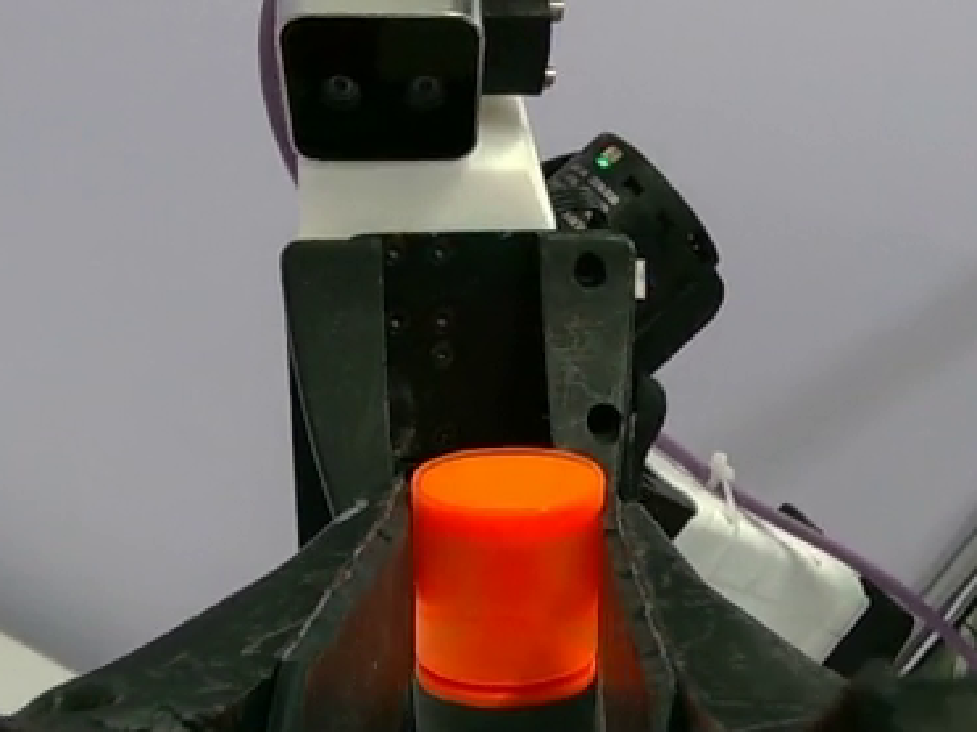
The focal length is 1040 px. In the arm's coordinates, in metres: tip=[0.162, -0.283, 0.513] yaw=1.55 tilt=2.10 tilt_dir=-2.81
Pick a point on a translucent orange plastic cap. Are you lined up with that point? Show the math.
Translucent orange plastic cap: at (506, 520)
Going straight down, the gripper lands at: (406, 672)
Gap right in the picture ≈ -0.002 m
Gap up in the picture ≈ -0.010 m (as if seen from straight overhead; perspective puts the point's pixel above the landing spot)
Picture right, in the arm's axes = (cos(yaw), sin(yaw)) = (cos(1.55), sin(1.55)) = (0.021, 1.000)
Picture up, in the arm's axes = (-sin(yaw), cos(yaw)) = (-1.000, 0.021)
Move = gap right · picture right + gap up · picture up = -0.002 · (0.021, 1.000) + (-0.010) · (-1.000, 0.021) = (0.010, -0.002) m
New position = tip + move = (0.162, -0.283) + (0.010, -0.002) = (0.172, -0.285) m
Distance to move = √(0.010² + (-0.002)²) = 0.010 m
Lined up (within 0.02 m)? 0.010 < 0.02, so yes
